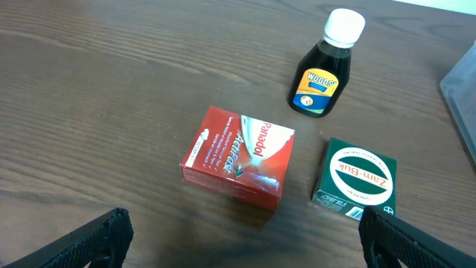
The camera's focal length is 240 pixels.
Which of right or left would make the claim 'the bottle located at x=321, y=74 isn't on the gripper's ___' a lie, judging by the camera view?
Right
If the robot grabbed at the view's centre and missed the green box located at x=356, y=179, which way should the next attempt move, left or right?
Right
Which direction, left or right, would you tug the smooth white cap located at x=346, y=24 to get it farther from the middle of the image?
Right
